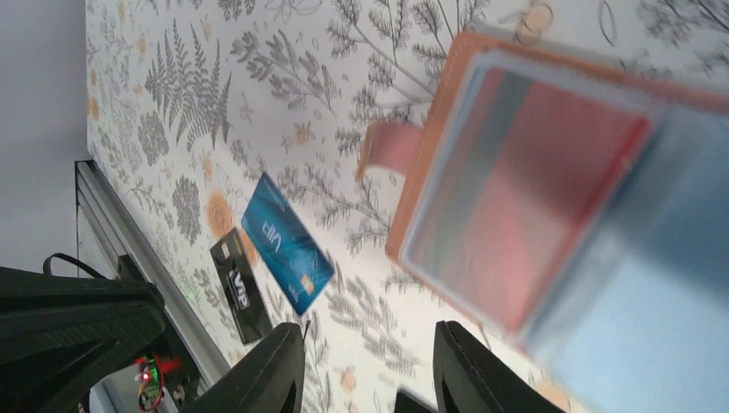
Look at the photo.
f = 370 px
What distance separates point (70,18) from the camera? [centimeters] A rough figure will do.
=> It's 45 centimeters away.
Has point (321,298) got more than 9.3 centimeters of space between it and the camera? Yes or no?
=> yes
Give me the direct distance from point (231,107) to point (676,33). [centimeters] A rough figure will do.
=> Roughly 24 centimeters.
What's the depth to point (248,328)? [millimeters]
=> I'd estimate 289 millimeters.
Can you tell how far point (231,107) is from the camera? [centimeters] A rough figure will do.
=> 26 centimeters from the camera.
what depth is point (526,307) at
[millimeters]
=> 135 millimeters from the camera.
